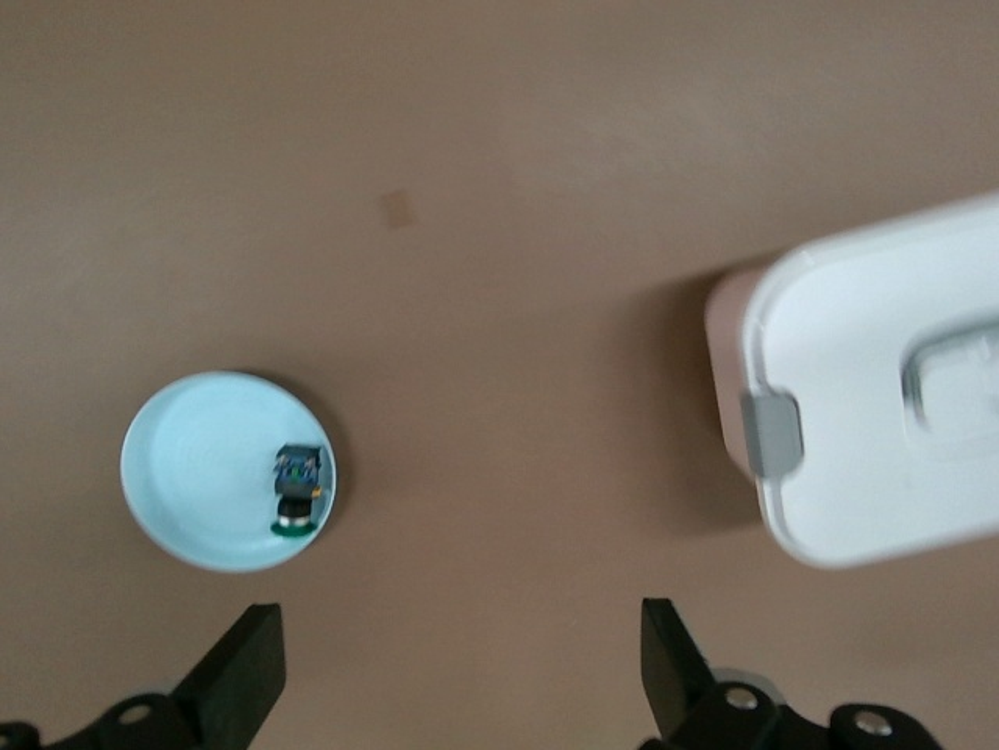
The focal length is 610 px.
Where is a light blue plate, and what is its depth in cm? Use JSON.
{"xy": [203, 444], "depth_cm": 54.3}
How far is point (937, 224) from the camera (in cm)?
39.2
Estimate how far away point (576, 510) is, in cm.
58.4
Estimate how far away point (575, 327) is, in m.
0.546
